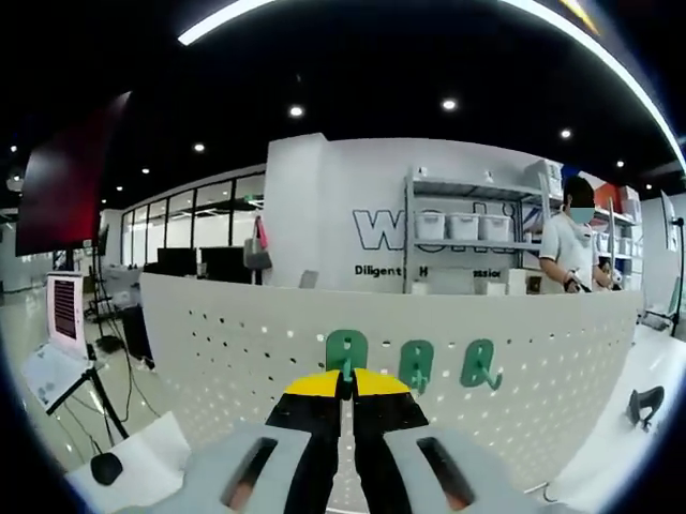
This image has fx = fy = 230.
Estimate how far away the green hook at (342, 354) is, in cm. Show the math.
Real size: about 3.2 cm
Edges: (326, 354), (367, 354)
Size in the image = 367 - 326 = 41 px
Depth = focal length * real size / size in the image = 230 * 3.2 / 41 = 18.0 cm
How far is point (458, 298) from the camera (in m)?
0.149
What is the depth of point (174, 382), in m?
0.231
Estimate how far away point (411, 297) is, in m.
0.156
